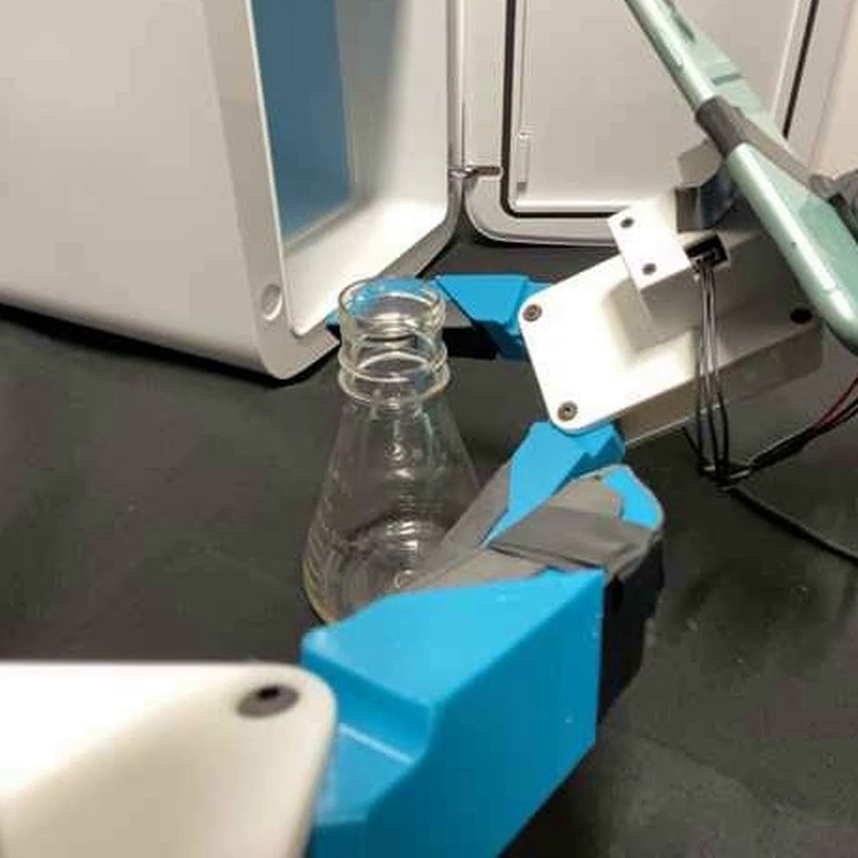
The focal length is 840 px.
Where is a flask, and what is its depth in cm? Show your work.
Position in the image: (398, 487)
Edge pixels: (335, 445), (471, 463)
Span in the image = sqrt((471 - 335)^2 + (463 - 445)^2) = 137 px
Real span: about 5.1 cm
Distance = focal length * real span / span in the image = 840 * 5.1 / 137 = 31.3 cm
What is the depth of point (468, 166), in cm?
60.2
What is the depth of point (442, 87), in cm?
56.8
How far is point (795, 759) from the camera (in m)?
0.285
